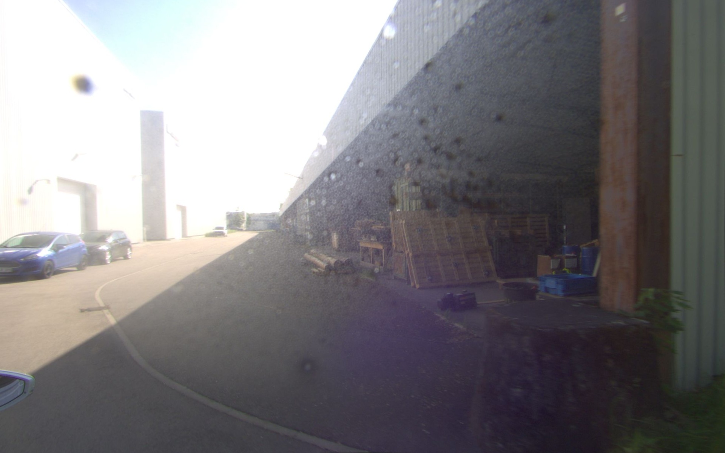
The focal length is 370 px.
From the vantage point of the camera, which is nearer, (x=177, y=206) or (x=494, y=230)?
(x=494, y=230)

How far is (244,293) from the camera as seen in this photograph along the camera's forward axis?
8254mm

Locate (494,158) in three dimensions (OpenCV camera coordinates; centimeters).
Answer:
(690, -379, 1951)

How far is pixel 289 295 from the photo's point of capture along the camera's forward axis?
785 centimetres

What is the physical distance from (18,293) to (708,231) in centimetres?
1315

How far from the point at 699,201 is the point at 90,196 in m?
31.8

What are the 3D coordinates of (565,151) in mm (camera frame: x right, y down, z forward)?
(9692, -3766, 17714)

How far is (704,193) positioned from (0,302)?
12.0m

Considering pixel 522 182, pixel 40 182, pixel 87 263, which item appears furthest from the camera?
pixel 40 182

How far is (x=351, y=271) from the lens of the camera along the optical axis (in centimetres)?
1085

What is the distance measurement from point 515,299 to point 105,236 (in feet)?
67.6

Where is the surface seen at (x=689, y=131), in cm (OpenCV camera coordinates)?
(248, -74, 281)

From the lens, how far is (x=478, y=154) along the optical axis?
64.4 ft

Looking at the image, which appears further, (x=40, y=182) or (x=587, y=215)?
(x=40, y=182)

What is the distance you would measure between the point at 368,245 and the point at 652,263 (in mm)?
9251

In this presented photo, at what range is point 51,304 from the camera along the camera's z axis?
315 inches

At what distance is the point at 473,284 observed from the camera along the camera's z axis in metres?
8.26

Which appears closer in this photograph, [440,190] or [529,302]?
[529,302]

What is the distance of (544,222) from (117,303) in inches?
457

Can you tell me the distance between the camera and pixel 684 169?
279cm

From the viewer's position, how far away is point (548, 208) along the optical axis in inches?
483

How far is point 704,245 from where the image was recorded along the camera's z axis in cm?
288

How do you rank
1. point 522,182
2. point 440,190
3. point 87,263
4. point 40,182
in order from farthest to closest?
point 40,182
point 87,263
point 522,182
point 440,190
